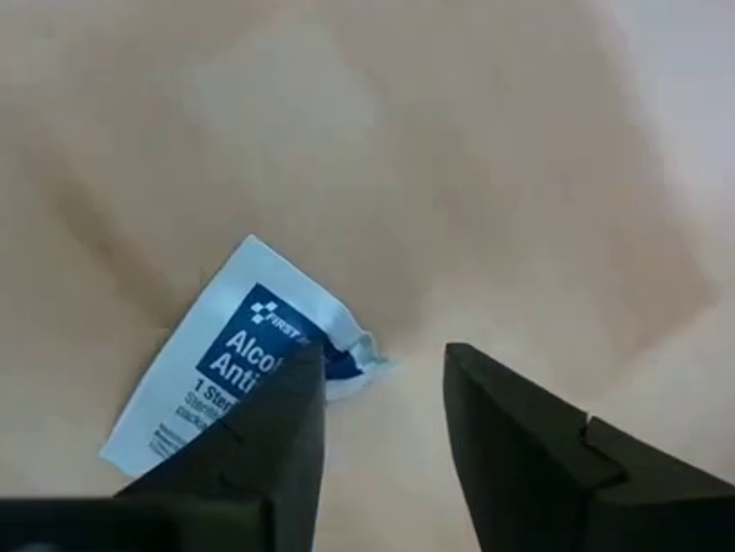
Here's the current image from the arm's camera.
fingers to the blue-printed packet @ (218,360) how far 1.3 in.
